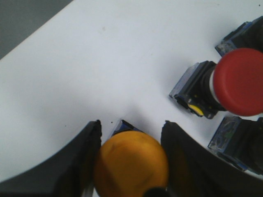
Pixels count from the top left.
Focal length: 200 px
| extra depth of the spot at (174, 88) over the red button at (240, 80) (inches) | 2.8 |
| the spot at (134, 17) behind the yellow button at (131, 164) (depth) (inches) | 3.4 |
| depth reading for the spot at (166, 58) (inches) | 7.3 |
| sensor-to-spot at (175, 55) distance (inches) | 7.3 |
